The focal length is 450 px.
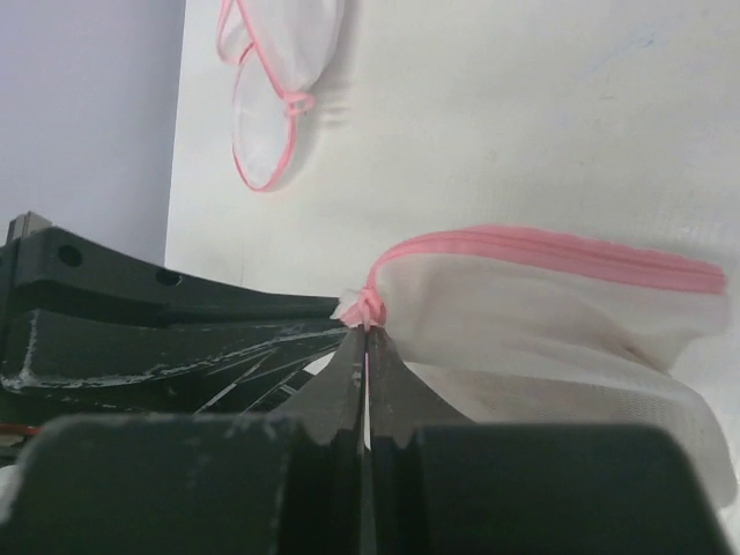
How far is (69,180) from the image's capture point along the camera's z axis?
65.7 cm

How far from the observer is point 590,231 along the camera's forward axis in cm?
29.7

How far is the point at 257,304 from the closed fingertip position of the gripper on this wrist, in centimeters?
5.4

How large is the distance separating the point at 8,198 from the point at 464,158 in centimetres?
62.0

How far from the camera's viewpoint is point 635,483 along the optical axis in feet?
0.100

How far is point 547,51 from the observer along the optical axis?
1.029 ft

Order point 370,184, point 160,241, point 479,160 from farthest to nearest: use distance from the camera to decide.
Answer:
1. point 160,241
2. point 370,184
3. point 479,160

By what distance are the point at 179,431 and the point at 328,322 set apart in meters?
0.153

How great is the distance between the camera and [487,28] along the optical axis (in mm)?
343

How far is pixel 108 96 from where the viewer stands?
67.1 centimetres

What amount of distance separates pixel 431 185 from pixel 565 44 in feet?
0.447

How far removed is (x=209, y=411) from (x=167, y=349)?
4.6cm

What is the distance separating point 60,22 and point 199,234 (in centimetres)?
34.3

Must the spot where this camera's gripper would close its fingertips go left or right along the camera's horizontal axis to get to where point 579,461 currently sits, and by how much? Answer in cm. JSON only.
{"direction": "right", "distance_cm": 1.6}

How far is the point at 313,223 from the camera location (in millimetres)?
471

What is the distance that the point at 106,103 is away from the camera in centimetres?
67.2

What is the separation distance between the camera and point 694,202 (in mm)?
260

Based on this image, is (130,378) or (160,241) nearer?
(130,378)

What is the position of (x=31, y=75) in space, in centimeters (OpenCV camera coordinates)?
(-45.5, -27.8, 59.8)

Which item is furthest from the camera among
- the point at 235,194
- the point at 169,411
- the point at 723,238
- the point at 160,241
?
the point at 160,241

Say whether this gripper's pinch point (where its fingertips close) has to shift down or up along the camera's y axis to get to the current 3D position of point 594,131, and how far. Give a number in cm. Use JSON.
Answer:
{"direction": "up", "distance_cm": 11.8}

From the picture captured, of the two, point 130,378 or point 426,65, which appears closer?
point 130,378

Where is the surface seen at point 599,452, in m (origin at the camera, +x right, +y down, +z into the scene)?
(0.016, 0.012, 0.032)

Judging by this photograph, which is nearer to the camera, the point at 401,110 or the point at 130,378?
the point at 130,378

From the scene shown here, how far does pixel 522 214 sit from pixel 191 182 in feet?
1.602

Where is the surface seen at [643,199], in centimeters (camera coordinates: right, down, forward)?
(16.8, -5.2, 27.6)

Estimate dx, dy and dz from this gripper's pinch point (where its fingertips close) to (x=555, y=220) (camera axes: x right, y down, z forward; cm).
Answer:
(12.9, -6.1, 16.2)
